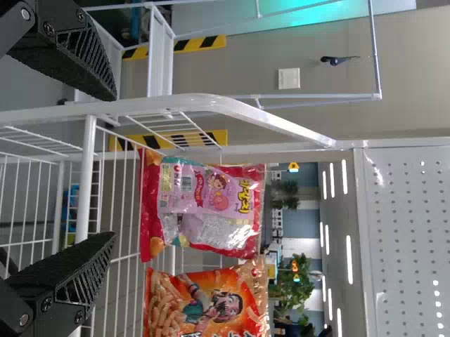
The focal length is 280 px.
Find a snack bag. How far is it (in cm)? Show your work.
Pixel: (222, 302)
Edges: (145, 297), (267, 297)
Span in the image = 267 - 145 = 122 px
Physical span: about 20.4 cm
Distance = focal length * physical span / span in the image = 280 * 20.4 / 122 = 46.8 cm
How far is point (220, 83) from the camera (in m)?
1.68
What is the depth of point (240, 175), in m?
0.51
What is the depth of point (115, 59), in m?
1.75
